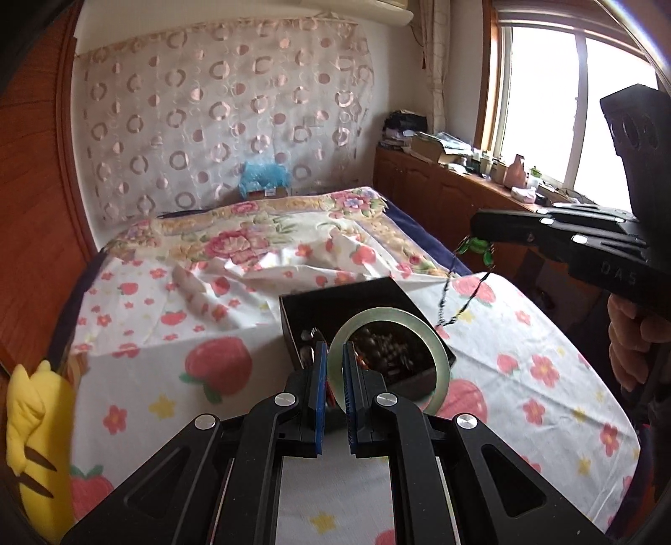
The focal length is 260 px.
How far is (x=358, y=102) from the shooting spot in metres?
1.676

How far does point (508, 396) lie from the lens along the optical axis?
0.725 feet

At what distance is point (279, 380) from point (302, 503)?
123 mm

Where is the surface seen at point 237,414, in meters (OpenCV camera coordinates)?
(-0.089, 0.118, 0.202)

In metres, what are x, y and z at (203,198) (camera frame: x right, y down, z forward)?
(-1.002, -0.654, 1.701)

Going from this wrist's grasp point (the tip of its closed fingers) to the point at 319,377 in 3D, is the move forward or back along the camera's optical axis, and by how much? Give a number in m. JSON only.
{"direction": "back", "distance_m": 0.038}

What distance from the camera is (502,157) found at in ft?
4.729

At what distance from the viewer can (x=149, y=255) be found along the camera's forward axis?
2.724ft

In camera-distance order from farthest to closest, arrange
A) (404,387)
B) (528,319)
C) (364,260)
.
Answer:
(364,260) > (528,319) > (404,387)

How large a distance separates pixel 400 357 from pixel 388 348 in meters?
0.016

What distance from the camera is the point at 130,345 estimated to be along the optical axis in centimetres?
44.2

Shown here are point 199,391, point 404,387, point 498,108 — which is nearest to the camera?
point 404,387

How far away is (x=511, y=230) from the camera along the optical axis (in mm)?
114

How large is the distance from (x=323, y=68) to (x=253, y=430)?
2.142 m

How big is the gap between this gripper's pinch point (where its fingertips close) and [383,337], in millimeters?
141

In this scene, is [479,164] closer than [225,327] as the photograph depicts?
No

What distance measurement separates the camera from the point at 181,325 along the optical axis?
0.580m

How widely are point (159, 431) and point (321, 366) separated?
20.3cm

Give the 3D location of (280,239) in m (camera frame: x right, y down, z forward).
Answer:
(-0.218, -0.183, 1.004)

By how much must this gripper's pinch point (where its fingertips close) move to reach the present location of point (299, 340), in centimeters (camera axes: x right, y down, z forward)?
(-3.0, 1.2, 8.2)

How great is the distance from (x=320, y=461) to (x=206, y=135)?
1957 mm

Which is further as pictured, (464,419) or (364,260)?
(364,260)

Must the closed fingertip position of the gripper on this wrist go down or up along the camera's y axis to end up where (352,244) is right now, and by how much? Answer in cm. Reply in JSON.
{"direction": "up", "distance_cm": 15.9}

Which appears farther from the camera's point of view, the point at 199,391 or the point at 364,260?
the point at 364,260

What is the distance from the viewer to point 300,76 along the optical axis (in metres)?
1.414

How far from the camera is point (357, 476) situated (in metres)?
0.166

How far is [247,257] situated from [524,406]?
0.891 m
